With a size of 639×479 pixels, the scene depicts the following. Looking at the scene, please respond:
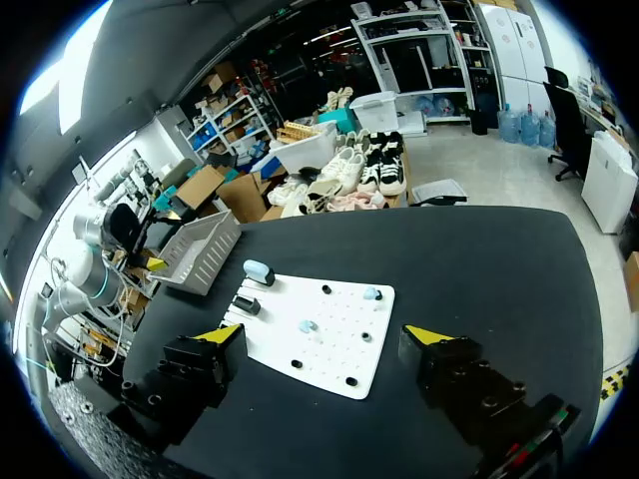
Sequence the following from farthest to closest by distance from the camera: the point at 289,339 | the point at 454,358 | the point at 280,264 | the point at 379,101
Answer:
the point at 379,101, the point at 280,264, the point at 289,339, the point at 454,358

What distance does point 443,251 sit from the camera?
289mm

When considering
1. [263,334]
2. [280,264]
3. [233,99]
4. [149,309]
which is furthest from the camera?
[233,99]

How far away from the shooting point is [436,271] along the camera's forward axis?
10.77 inches

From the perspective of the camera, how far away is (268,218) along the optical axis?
1.08 metres

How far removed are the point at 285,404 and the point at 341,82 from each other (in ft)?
12.11

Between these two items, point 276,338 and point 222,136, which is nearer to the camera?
point 276,338

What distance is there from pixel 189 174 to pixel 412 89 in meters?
3.66

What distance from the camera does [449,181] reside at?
1.43 m

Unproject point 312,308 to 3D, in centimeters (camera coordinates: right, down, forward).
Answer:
(-1.8, 8.8, 30.9)

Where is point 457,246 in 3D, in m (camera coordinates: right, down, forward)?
(0.210, -0.006, 0.282)

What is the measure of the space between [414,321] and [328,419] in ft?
0.54

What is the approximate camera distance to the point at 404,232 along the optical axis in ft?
1.14

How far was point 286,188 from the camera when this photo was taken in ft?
3.57

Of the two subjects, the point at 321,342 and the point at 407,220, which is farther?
the point at 407,220

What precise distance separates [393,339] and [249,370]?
225 mm

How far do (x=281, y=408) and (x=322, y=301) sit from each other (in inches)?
6.81

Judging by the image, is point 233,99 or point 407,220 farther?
point 233,99

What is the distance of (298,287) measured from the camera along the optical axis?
0.35m

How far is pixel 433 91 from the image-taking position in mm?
1796

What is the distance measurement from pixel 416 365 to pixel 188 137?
511.3 centimetres

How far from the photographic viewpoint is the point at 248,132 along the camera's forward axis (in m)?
3.26

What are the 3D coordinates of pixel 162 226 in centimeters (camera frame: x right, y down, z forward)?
(-133.3, -20.4, 135.8)
